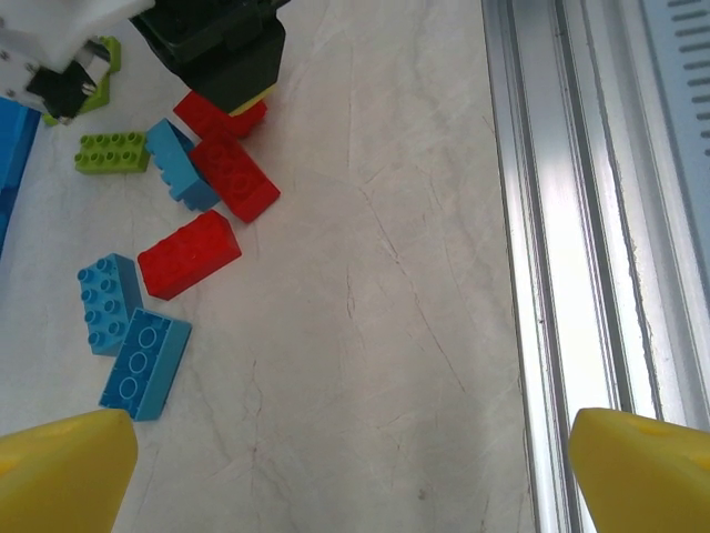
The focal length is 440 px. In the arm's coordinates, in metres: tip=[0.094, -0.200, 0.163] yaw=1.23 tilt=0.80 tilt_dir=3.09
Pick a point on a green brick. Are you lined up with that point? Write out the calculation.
Green brick: at (107, 152)
Spot straight below the gripper: (431, 415)
Gap right in the picture ~ -0.240 m
Gap up in the picture ~ 0.199 m
Picture right, in the arm's axes = (cos(yaw), sin(yaw)) = (cos(1.23), sin(1.23)) = (0.334, 0.942)
Picture up, in the arm's axes = (-sin(yaw), cos(yaw)) = (-0.942, 0.334)
Move = gap right * picture right + gap up * picture up = -0.240 * (0.334, 0.942) + 0.199 * (-0.942, 0.334) = (-0.268, -0.160) m
Goal = tip + move = (0.094, -0.200) + (-0.268, -0.160) = (-0.174, -0.360) m
Distance to move = sqrt((-0.268)**2 + (-0.160)**2) = 0.312 m
Lined up (within 0.02 m)? 0.312 >= 0.02, so no
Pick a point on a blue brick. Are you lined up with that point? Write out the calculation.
Blue brick: at (149, 358)
Spot straight below the gripper: (431, 415)
Gap right in the picture ~ -0.167 m
Gap up in the picture ~ 0.035 m
Picture right, in the arm's axes = (cos(yaw), sin(yaw)) = (cos(1.23), sin(1.23)) = (0.334, 0.942)
Picture up, in the arm's axes = (-sin(yaw), cos(yaw)) = (-0.942, 0.334)
Move = gap right * picture right + gap up * picture up = -0.167 * (0.334, 0.942) + 0.035 * (-0.942, 0.334) = (-0.089, -0.146) m
Goal = tip + move = (0.094, -0.200) + (-0.089, -0.146) = (0.005, -0.346) m
Distance to move = sqrt((-0.089)**2 + (-0.146)**2) = 0.171 m
Lined up (within 0.02 m)? 0.171 >= 0.02, so no
